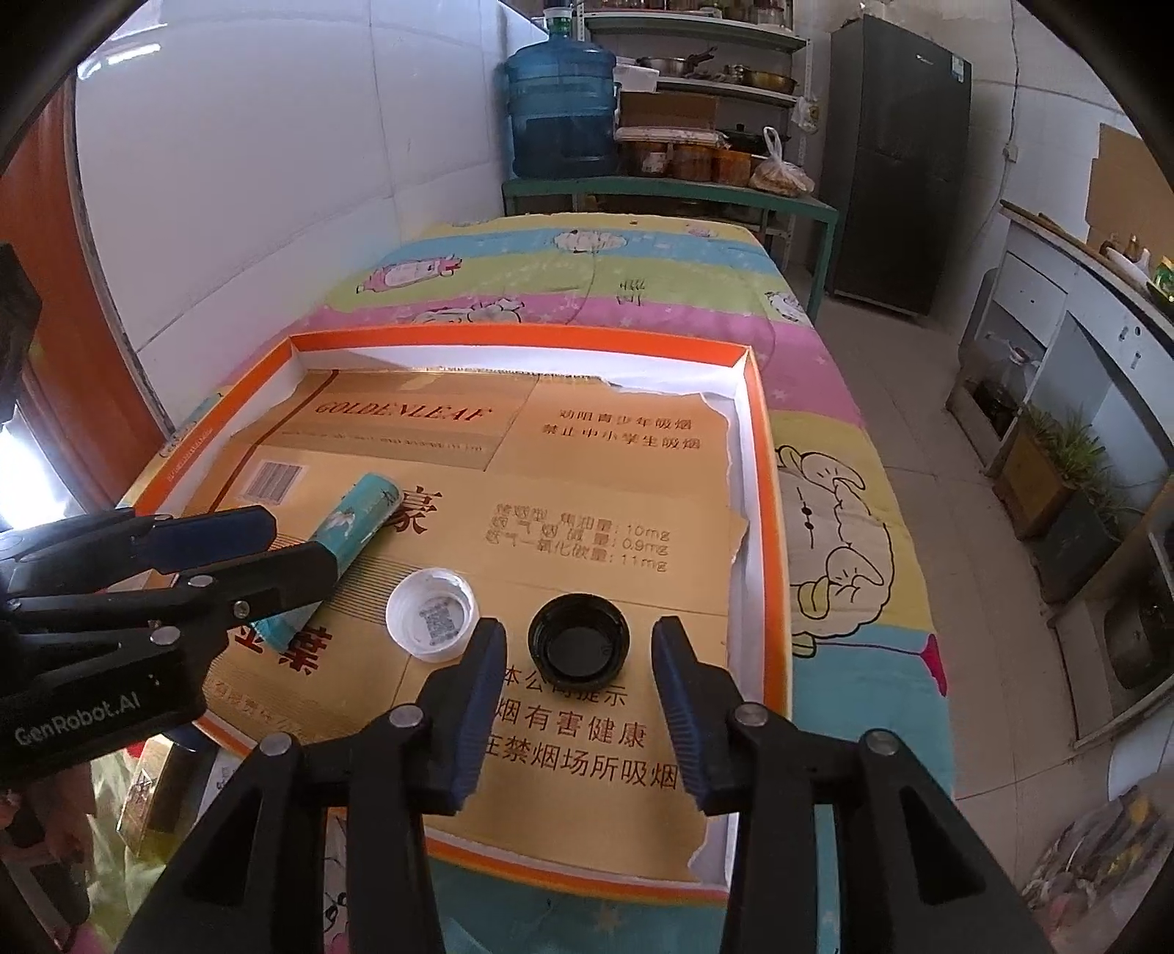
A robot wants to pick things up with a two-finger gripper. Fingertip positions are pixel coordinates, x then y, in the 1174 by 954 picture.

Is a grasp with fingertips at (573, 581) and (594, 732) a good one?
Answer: Yes

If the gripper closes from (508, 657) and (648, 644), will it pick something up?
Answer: Yes

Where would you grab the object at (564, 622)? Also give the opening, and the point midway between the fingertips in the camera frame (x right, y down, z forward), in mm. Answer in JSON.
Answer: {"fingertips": [[497, 657], [660, 645]], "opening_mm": 52, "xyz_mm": [-1, 44, 137]}

